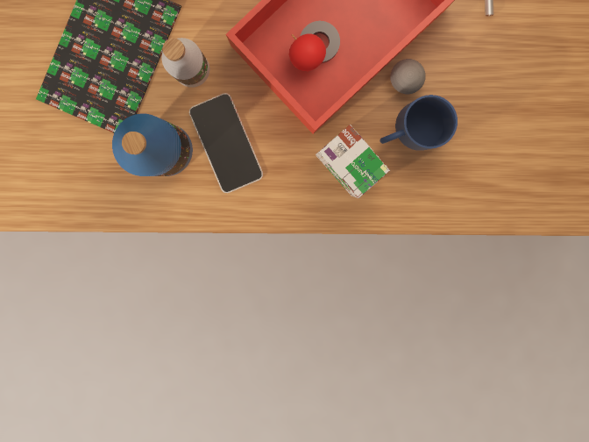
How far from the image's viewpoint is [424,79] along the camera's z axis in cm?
140.1

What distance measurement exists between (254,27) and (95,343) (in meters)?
1.004

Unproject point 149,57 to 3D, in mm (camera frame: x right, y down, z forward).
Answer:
(-240, -270, 1424)

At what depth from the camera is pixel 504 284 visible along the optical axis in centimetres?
208.0

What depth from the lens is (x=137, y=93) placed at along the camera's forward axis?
142.7 cm

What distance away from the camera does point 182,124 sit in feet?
4.728

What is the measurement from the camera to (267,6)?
1.337 metres

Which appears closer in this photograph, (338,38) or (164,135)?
(164,135)

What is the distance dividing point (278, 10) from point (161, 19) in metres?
0.193

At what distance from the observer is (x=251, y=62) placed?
1.335 metres

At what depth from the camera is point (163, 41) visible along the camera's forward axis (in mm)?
1423

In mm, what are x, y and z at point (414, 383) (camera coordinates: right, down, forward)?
(288, 392, 2092)

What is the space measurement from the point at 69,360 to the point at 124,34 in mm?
961

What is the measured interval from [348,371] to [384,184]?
0.768 meters

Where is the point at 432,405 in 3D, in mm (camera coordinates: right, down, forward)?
(333, 445, 2095)

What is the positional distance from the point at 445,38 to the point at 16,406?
1.361 meters

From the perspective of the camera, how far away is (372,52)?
56.45 inches

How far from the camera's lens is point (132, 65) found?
142.5 centimetres

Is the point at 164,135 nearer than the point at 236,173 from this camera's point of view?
Yes

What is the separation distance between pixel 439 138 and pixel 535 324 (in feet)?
2.700
